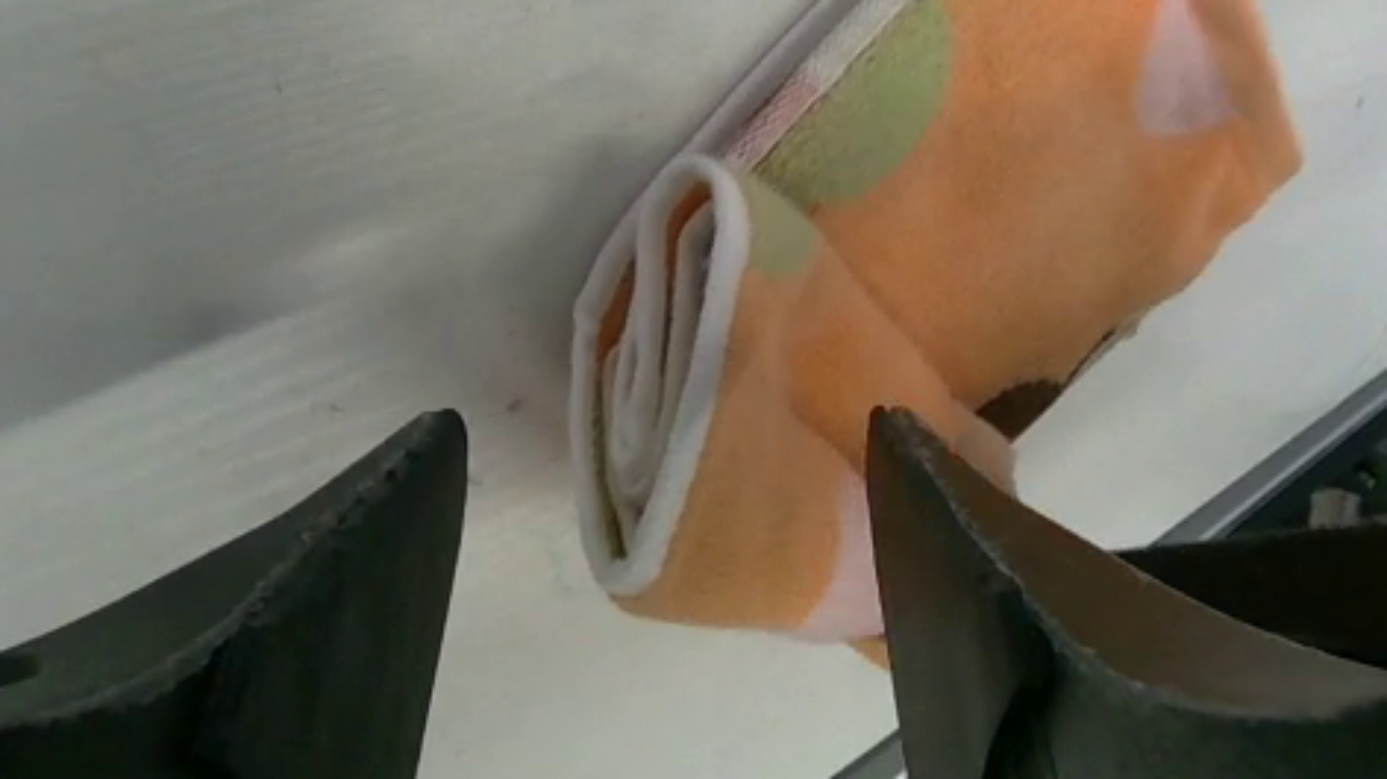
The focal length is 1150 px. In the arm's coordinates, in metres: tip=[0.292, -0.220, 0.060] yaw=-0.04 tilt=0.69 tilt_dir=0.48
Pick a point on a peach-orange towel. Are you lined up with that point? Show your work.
Peach-orange towel: at (1018, 127)
Spot straight below the gripper: (497, 260)
Offset right in the picture ≈ 0.110 m
Offset up in the picture ≈ -0.001 m
Picture right, in the arm's axes = (cos(yaw), sin(yaw)) = (cos(-0.04), sin(-0.04)) = (0.999, -0.040)
Picture up, in the arm's axes = (-sin(yaw), cos(yaw)) = (0.040, 0.999)
Move = offset right * picture right + offset up * picture up = 0.110 * (0.999, -0.040) + (-0.001) * (0.040, 0.999) = (0.110, -0.005) m
Goal = tip + move = (0.292, -0.220) + (0.110, -0.005) = (0.402, -0.225) m
Length of the move = sqrt(0.110^2 + (-0.005)^2) = 0.110 m
Lined up (within 0.02 m)? 0.110 >= 0.02, so no
